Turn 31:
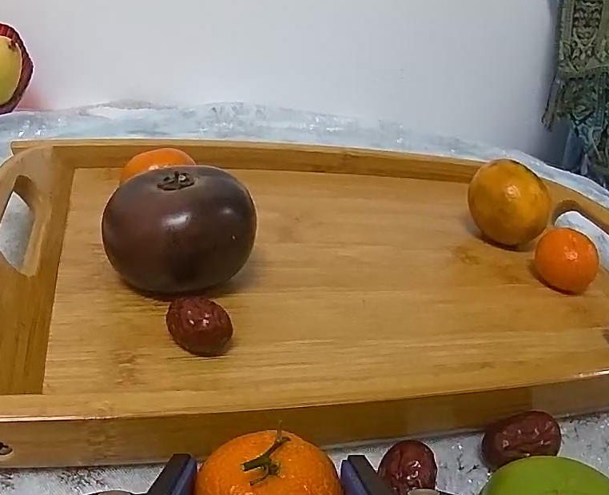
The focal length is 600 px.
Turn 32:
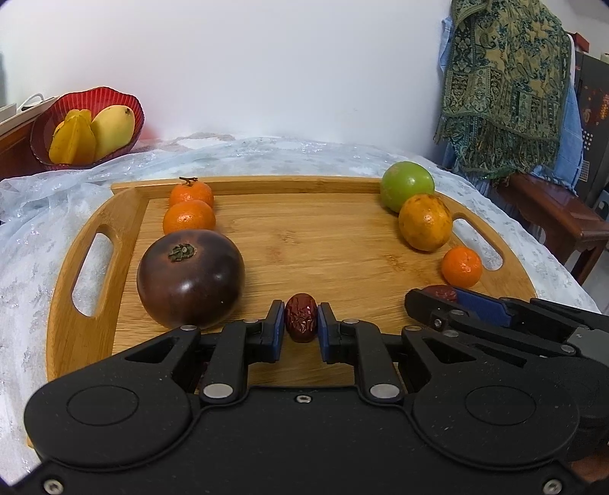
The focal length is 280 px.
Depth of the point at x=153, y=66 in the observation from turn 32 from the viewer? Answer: 43.4 cm
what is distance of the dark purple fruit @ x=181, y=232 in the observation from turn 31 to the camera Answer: 22.5 cm
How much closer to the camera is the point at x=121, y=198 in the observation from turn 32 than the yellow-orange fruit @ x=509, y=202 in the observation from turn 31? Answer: 11.2 cm
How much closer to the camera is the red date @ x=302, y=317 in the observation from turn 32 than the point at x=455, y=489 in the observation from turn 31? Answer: 4.4 cm
